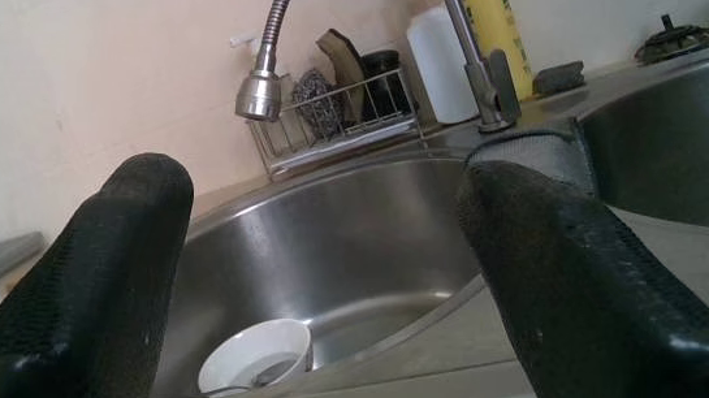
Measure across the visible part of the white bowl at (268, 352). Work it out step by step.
Real span ≈ 11.7 cm
Edges: (199, 372), (312, 341)
Span in pixels = √((312 − 199)² + (372 − 341)²) = 117 px
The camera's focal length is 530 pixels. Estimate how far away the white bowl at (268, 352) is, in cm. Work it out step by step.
Distance = focal length × real span / span in pixels = 530 × 11.7 / 117 = 53.0 cm
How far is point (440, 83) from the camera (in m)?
0.583
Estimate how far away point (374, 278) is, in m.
0.581
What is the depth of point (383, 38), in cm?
64.3
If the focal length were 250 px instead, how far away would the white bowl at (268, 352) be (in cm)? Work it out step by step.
Distance = focal length × real span / span in pixels = 250 × 11.7 / 117 = 25.0 cm
